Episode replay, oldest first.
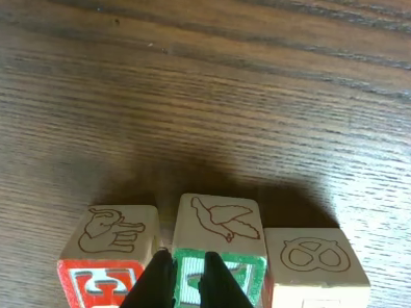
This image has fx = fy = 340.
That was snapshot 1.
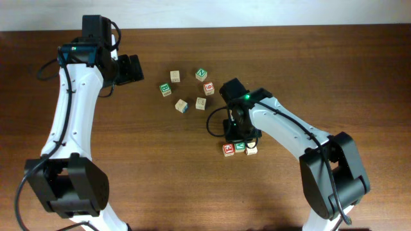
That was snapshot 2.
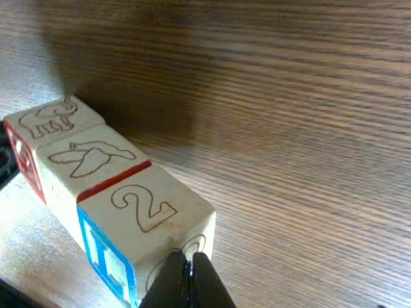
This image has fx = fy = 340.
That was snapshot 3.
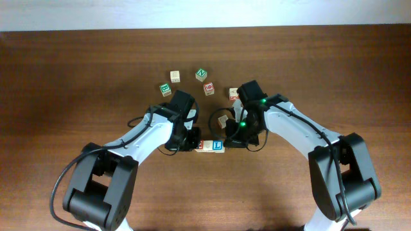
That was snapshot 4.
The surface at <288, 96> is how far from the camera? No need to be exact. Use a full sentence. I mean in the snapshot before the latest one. The z-distance from the camera to the surface at <288, 96> is 0.10 metres.
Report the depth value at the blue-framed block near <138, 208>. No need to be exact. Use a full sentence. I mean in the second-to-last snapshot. Relative to the camera, the blue-framed block near <138, 208> sits at a depth of 0.10 metres.
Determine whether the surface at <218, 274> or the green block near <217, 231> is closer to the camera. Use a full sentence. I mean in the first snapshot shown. Of the two, the surface at <218, 274> and the green block near <217, 231>, the one nearest the camera is the surface at <218, 274>.
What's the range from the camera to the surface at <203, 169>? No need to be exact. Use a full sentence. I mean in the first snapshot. By my estimate, the surface at <203, 169> is 0.13 metres from the camera.
